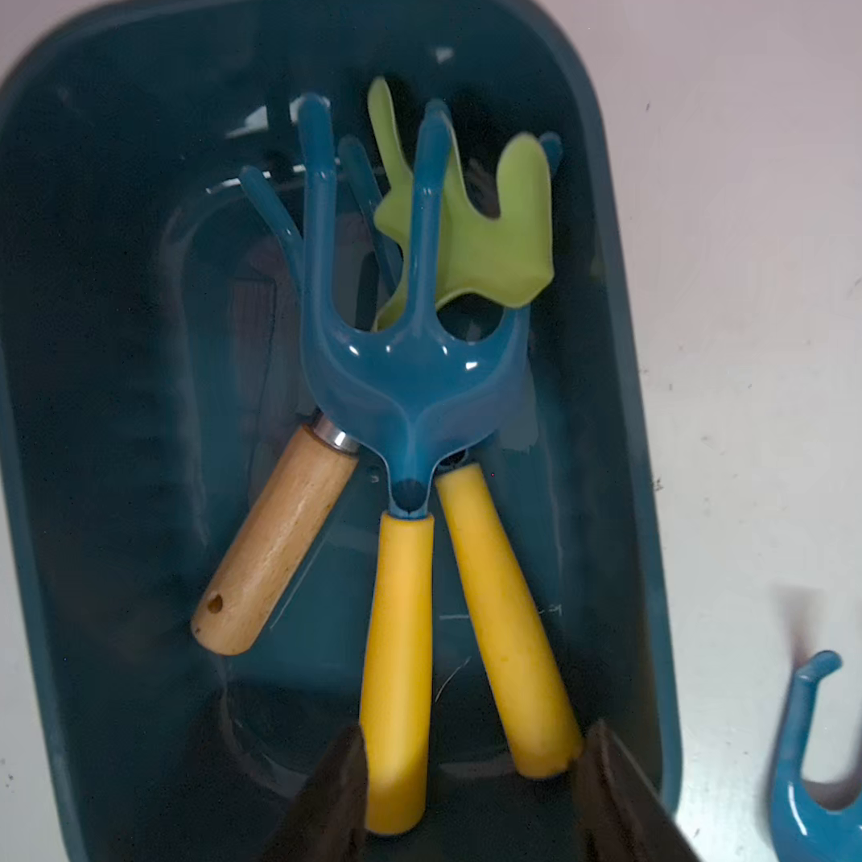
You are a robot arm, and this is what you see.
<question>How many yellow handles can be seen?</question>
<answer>There are two yellow handles.</answer>
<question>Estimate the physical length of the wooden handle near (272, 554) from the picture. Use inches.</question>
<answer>3.1 inches</answer>
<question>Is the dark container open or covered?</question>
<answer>Open, with no lid on</answer>
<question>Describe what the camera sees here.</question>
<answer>A dark teal container sits on a pale surface and holds a small pile of hand tools with blue and green pronged heads. Two of the tools have yellow handles and one has a plain wood handle. Part of another blue pronged tool lies outside the container at the lower right, and dark gripper fingers show at the bottom edge.</answer>
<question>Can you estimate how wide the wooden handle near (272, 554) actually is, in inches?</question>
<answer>0.9 inches</answer>
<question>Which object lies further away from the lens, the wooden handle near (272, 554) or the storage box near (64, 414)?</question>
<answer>the wooden handle</answer>
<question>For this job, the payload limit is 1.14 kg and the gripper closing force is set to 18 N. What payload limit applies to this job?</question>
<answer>The payload limit is 1.14 kg.</answer>
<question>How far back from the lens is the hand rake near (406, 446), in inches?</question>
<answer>6.6 inches</answer>
